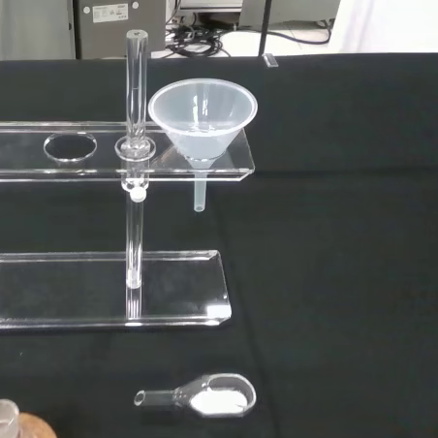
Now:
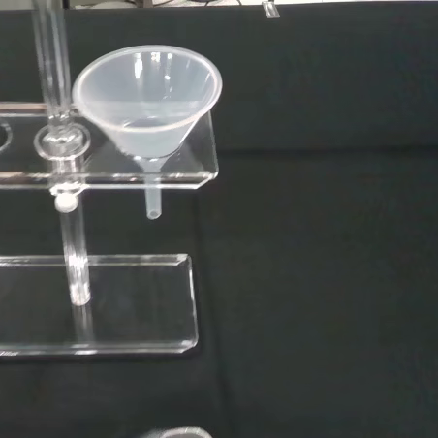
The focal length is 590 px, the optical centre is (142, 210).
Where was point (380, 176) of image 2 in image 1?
[370, 192]
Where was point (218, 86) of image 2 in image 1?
[255, 108]
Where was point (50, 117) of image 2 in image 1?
[129, 131]
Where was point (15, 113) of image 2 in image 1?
[96, 130]
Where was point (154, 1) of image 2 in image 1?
[153, 56]
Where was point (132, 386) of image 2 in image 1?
[180, 348]
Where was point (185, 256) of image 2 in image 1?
[215, 252]
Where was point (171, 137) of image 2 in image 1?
[220, 141]
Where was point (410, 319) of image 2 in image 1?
[399, 298]
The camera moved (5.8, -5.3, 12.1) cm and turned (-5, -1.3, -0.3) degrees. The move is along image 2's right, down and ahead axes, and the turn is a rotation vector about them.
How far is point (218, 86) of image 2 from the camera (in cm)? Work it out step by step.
Match in image 1: (255, 108)
Lens distortion: small
With the camera's turn undone = (255, 108) rotated by (5, 1.3, 0.3) degrees = (272, 54)
Parallax in x = 272 - 218 = 54 px
Pixels from centre = 272 - 142 = 130 px
Depth = (focal length · move right - pixels from centre · move ahead) / parallax = (590 · 5.8 - 130 · 12.1) / 54 = (3422 - 1573) / 54 = 1849 / 54 = 34.2 cm
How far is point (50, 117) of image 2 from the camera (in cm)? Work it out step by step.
Match in image 1: (129, 131)
Lens distortion: small
With the camera's turn undone = (129, 131) rotated by (5, 1.3, 0.3) degrees = (143, 78)
Parallax in x = 143 - 50 = 93 px
Pixels from centre = 143 - 142 = 1 px
Depth = (focal length · move right - pixels from centre · move ahead) / parallax = (590 · 5.8 - 1 · 12.1) / 93 = (3422 - 12.1) / 93 = 3409.9 / 93 = 36.7 cm
